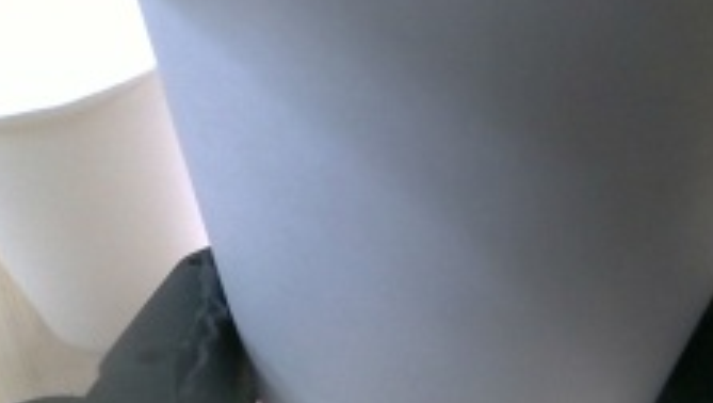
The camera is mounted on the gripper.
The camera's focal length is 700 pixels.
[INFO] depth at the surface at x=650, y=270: 5.5 cm
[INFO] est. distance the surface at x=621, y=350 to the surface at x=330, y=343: 2.7 cm
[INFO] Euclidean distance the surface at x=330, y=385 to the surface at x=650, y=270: 3.2 cm
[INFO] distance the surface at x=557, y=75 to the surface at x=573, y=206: 1.1 cm
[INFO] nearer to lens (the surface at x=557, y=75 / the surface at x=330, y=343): the surface at x=557, y=75
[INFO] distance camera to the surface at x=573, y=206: 4.8 cm
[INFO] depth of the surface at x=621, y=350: 6.2 cm
